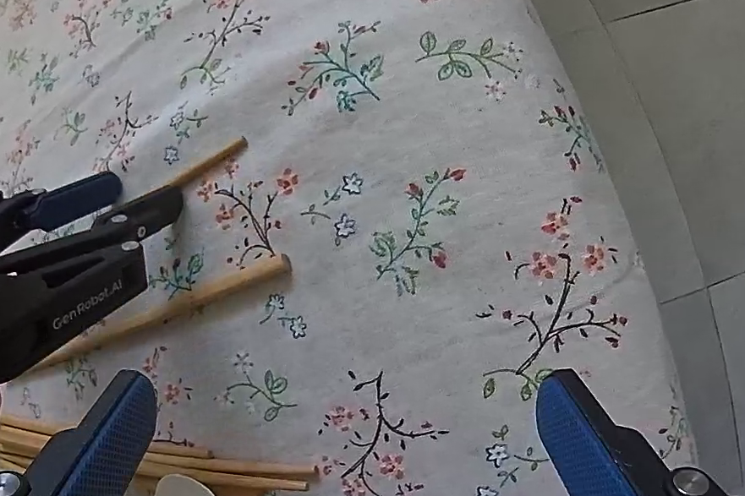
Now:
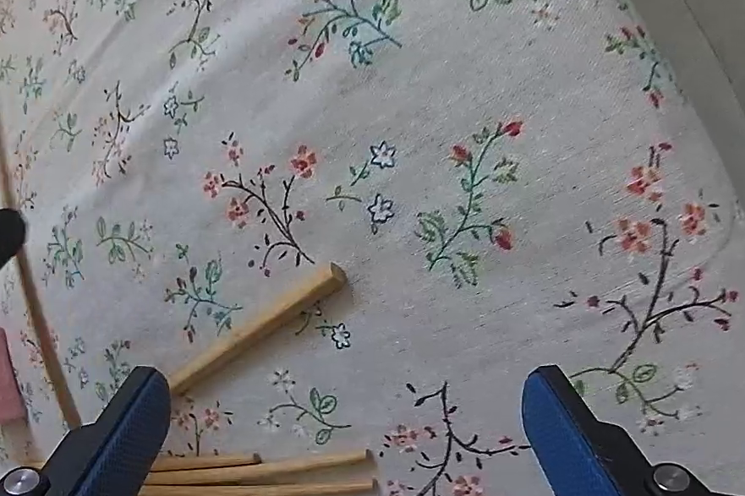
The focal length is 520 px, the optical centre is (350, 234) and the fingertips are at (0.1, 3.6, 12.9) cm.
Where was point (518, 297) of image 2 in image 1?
[447, 306]
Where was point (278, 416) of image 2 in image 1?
[234, 394]
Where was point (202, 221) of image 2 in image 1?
[192, 220]
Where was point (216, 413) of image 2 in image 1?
[177, 389]
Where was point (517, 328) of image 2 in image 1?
[444, 330]
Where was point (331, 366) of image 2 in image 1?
[287, 352]
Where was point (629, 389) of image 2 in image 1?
[532, 389]
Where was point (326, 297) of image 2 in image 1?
[289, 294]
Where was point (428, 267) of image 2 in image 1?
[377, 276]
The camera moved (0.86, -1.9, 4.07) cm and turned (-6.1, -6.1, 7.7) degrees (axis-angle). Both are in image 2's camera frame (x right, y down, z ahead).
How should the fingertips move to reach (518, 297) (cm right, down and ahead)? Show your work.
Match in image 1: (447, 306)
Lens distortion: small
With the camera's turn undone = (447, 306) rotated by (6.1, 6.1, -7.7) degrees = (510, 234)
Disparity in y = 234 - 297 = -63 px
Pixels from centre = 234 - 234 = 0 px
Depth = (focal length · move down - pixels from centre · move ahead) / disparity = (520 · (-1.9) - 0 · 4.07) / (-63) = (-988 - 0) / (-63) = -988 / (-63) = 15.7 cm
Right of the camera ≈ 5.3 cm
Down from the camera ≈ 2.0 cm
From the fingertips = (right, down, depth) - fingertips = (5.3, 2.0, 15.7) - (0.1, 3.6, 12.9) = (5.2, -1.6, 2.8) cm
If I closed now, would that point be between the fingertips? no
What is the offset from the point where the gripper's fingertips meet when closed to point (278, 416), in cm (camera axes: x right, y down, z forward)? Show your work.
Match in image 1: (234, 394)
Lens distortion: small
With the camera's turn undone = (234, 394) rotated by (6.1, 6.1, -7.7) degrees = (311, 343)
Disparity in y = 343 - 416 = -73 px
Pixels from centre = 343 - 234 = 109 px
Depth = (focal length · move down - pixels from centre · move ahead) / disparity = (520 · (-1.9) - 109 · 4.07) / (-73) = (-988 - 443.63) / (-73) = -1431.63 / (-73) = 19.6 cm
Right of the camera ≈ -2.8 cm
Down from the camera ≈ 7.3 cm
From the fingertips = (right, down, depth) - fingertips = (-2.8, 7.3, 19.6) - (0.1, 3.6, 12.9) = (-2.9, 3.7, 6.7) cm
If I closed now, would that point be between the fingertips? no
